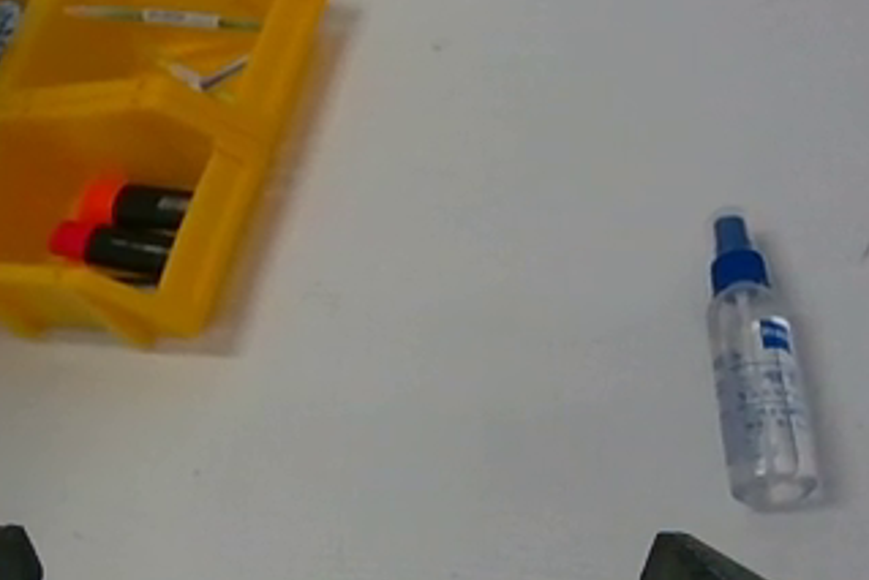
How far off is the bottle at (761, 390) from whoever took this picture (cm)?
41.2 centimeters

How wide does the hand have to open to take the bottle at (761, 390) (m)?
0.031 meters

